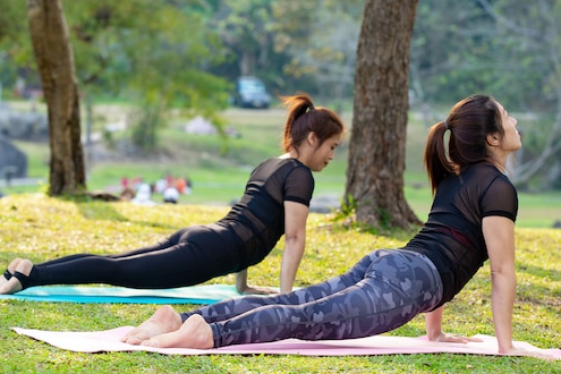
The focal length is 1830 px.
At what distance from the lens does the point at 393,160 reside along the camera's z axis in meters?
14.8

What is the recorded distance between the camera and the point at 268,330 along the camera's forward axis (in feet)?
23.5

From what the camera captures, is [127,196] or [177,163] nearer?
[127,196]

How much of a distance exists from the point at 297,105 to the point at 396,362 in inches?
94.8

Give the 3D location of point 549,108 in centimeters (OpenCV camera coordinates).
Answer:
(776, -228, 5299)

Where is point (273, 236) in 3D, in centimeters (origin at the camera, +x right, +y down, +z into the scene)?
(-3, 25, 929)

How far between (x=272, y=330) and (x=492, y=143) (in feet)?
4.25

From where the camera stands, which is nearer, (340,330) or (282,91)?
(340,330)

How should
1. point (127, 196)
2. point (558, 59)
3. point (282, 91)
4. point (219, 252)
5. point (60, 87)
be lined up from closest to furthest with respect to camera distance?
point (219, 252) < point (60, 87) < point (127, 196) < point (558, 59) < point (282, 91)

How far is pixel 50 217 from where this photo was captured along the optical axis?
15.6m

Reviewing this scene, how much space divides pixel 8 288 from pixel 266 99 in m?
55.7

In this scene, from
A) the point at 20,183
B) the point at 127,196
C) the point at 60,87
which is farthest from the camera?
the point at 20,183

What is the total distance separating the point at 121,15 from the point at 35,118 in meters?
20.9

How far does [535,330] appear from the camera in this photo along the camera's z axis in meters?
9.06

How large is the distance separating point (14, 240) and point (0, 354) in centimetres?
633

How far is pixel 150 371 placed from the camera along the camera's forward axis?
6620mm

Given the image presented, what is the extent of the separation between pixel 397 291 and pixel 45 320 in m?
1.84

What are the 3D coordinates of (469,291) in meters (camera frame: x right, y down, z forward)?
(1.12, 0.62, 10.85)

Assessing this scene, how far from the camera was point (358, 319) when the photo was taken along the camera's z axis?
7288 mm

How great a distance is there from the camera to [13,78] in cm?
4273

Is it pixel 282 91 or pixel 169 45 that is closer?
pixel 169 45

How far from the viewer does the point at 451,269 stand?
7.55 meters

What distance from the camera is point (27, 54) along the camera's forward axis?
2951 centimetres
